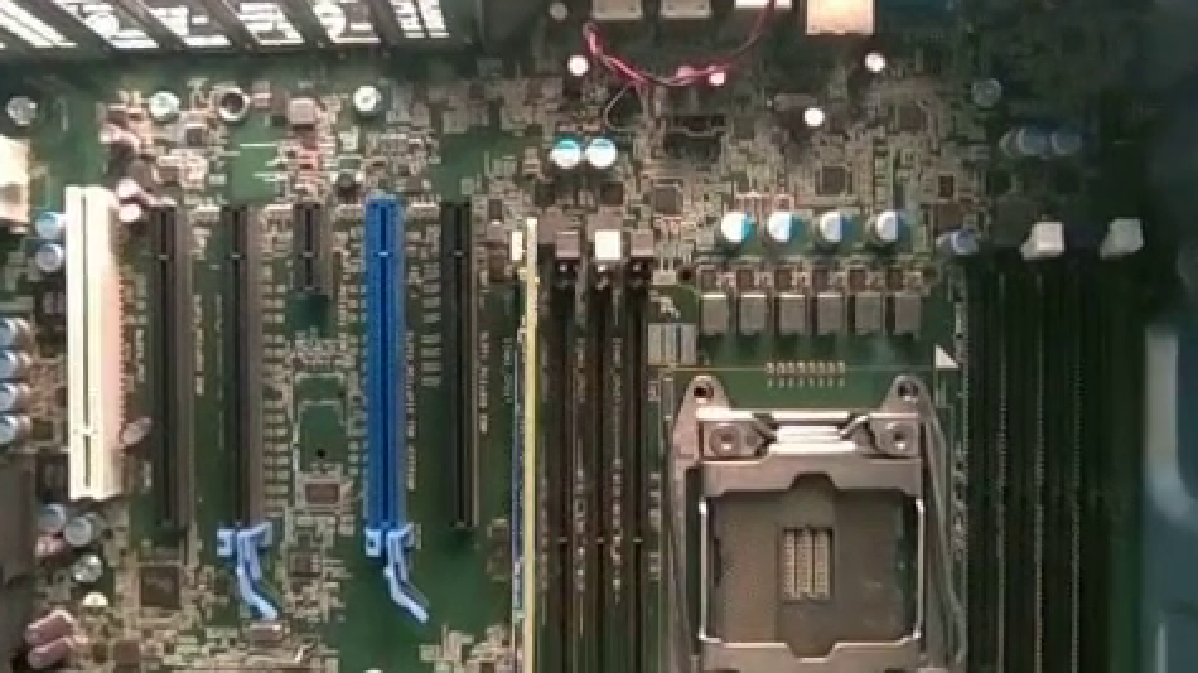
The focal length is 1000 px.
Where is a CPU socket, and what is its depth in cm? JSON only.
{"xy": [803, 533], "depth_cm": 27.4}
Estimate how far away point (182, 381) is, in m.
0.28
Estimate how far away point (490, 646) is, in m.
0.28
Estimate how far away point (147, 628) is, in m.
0.29
